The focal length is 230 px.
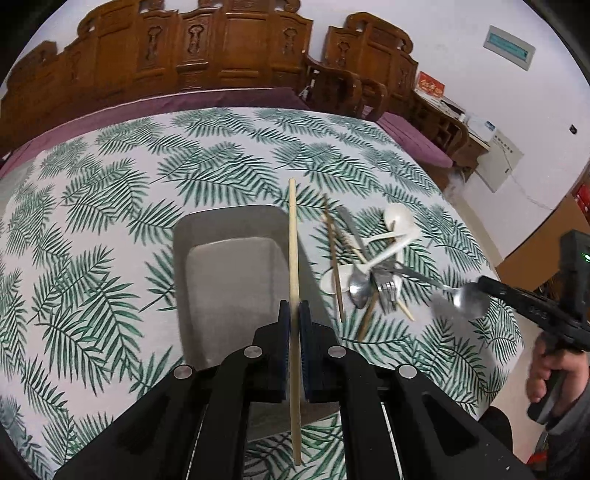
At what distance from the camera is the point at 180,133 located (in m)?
0.387

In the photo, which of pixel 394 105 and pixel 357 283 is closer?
pixel 357 283

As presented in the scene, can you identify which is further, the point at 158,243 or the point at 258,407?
the point at 158,243

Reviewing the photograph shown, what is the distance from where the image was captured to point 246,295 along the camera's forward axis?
0.231m

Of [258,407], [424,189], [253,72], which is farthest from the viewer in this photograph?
[253,72]

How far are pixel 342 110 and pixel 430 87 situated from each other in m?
1.178

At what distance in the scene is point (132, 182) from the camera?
28.8 centimetres

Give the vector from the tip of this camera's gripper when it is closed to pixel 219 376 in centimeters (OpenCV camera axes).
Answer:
(-2.6, 0.9, -6.4)

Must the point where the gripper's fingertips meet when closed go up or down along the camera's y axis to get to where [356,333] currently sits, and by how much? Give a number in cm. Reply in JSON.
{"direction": "down", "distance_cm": 5.7}

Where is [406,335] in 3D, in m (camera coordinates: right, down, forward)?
(0.139, 0.105, 0.245)

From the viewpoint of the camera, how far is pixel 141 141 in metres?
0.354

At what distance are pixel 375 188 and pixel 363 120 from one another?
0.400 m

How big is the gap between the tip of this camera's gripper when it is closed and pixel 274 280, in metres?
0.121

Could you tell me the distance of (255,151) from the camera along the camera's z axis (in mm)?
391

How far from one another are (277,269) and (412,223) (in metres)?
0.251

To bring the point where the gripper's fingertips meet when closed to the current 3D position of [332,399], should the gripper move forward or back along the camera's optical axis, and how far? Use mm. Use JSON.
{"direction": "back", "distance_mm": 65}

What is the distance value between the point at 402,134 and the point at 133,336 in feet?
3.938

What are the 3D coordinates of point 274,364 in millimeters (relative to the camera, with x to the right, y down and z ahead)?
(-7, 41, 75)

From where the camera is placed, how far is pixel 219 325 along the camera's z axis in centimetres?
20.7

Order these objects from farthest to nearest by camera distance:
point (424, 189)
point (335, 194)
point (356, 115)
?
point (356, 115) → point (424, 189) → point (335, 194)

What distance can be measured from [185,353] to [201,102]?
0.975 metres

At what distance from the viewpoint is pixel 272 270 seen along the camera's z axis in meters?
0.255

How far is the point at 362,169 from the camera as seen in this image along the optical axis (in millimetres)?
435

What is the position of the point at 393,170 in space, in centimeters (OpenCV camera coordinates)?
(23.2, -18.8, 47.3)

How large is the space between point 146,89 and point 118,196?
974mm

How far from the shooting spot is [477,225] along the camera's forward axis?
4.505 ft

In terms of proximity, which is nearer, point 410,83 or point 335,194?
point 335,194
